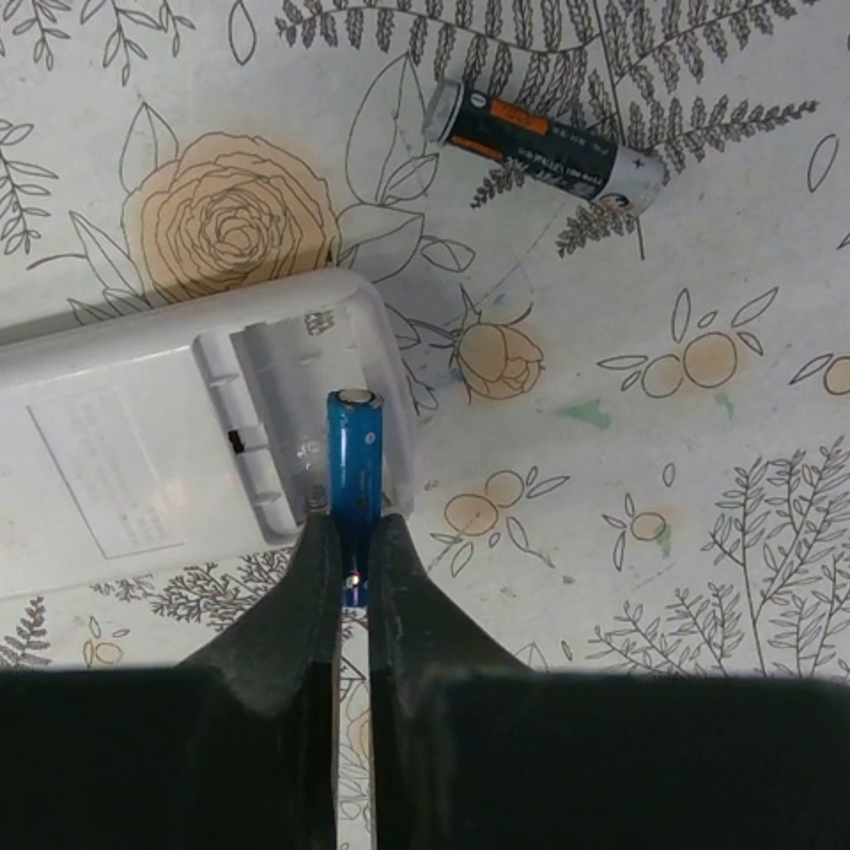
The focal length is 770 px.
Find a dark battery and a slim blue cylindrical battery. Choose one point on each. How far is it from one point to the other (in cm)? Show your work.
Dark battery: at (611, 176), depth: about 13.0 cm
Slim blue cylindrical battery: at (356, 452), depth: about 13.6 cm
Offset across the image: about 6.4 cm
Depth offset = 13.6 - 13.0 = 0.6 cm
Distance = sqrt(offset across the image^2 + depth offset^2) = sqrt(6.4^2 + 0.6^2) = 6.4 cm
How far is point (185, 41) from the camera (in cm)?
12.8
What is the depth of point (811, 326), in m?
0.154
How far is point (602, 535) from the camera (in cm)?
18.1
